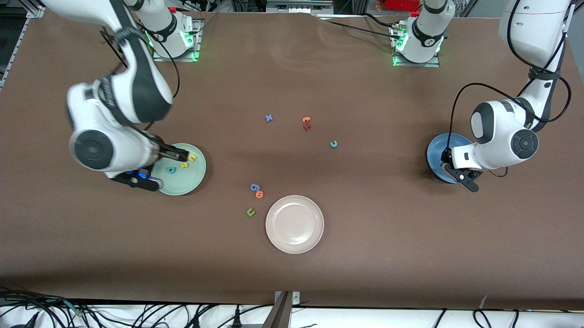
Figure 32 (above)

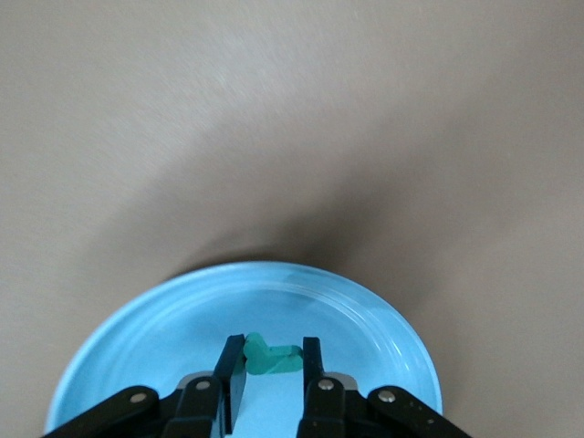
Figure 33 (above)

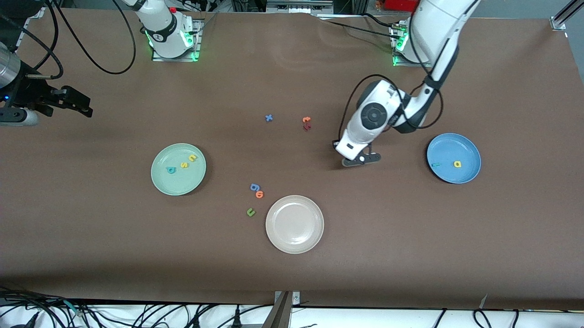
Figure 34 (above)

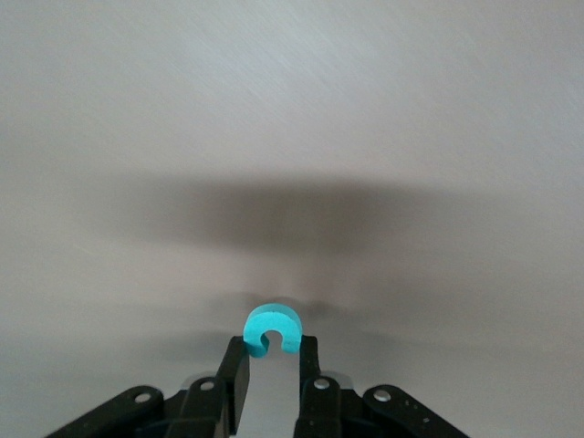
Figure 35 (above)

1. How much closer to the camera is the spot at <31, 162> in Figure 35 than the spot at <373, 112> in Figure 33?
1.1 inches.
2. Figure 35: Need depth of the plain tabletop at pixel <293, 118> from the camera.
About 5.7 inches.
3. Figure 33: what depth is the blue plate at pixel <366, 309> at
About 7.1 inches.
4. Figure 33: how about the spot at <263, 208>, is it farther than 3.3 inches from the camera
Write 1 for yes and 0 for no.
1
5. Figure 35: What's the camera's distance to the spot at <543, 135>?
About 5.8 inches.
